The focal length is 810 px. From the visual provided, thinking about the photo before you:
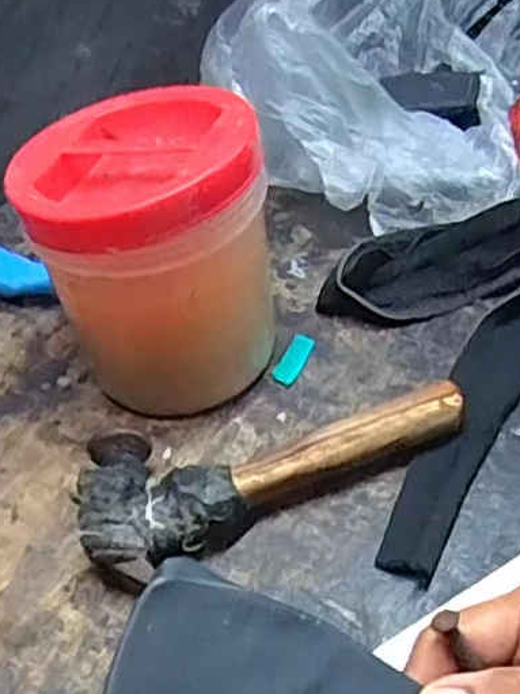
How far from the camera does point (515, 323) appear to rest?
0.464m

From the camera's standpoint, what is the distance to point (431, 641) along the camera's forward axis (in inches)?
9.75

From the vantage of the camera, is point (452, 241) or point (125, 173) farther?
point (452, 241)

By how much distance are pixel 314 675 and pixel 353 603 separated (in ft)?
0.430

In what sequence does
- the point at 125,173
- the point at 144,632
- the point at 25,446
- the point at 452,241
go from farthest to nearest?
the point at 452,241 > the point at 25,446 > the point at 125,173 > the point at 144,632

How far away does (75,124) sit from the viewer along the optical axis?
422 millimetres

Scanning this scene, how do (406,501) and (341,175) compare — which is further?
(341,175)

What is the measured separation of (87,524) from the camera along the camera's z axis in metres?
0.373

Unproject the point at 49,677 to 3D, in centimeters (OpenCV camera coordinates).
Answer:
(-9.0, 14.1, 35.9)

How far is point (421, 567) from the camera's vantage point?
0.358 meters

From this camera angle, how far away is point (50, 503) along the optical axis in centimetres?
42.2

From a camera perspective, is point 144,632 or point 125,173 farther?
point 125,173

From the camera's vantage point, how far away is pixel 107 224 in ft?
1.138

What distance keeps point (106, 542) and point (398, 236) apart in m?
0.261

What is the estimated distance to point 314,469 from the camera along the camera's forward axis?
39.0 cm

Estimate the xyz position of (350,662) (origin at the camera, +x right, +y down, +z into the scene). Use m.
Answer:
(0.027, 0.092, 0.241)

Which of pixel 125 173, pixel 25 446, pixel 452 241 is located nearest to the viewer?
pixel 125 173

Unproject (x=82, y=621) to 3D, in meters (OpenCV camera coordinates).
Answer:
(-0.080, 0.123, 0.375)

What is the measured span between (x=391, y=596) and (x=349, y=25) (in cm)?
47.3

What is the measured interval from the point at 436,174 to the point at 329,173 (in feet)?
0.291

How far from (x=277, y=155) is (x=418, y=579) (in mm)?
311

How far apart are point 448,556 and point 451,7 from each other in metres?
0.468

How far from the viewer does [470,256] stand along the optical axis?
1.635 ft
